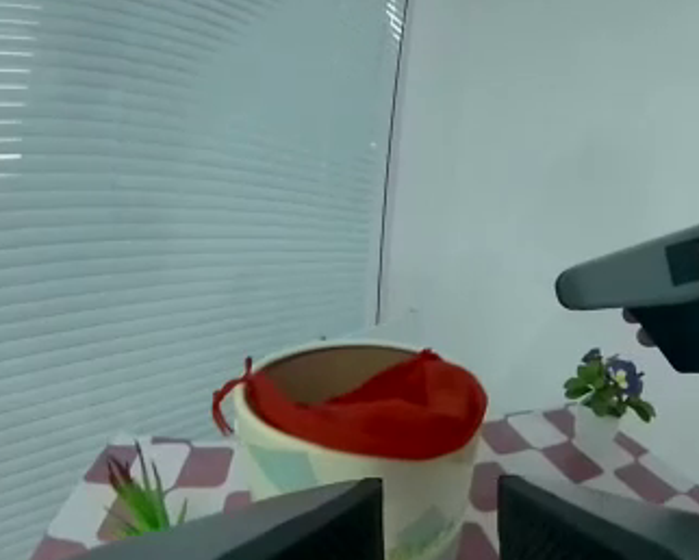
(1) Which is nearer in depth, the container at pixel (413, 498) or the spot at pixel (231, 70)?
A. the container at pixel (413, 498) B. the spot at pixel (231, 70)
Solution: A
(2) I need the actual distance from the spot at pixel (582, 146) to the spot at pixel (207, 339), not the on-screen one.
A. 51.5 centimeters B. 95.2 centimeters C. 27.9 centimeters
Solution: B
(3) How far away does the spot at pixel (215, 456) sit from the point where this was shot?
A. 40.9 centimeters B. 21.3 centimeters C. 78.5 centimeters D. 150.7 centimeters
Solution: A
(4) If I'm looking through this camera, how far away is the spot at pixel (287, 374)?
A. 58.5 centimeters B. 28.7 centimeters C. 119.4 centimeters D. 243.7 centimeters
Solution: B
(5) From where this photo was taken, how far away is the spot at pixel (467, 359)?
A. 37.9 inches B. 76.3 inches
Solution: A
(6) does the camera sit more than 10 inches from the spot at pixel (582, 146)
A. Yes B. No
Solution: A
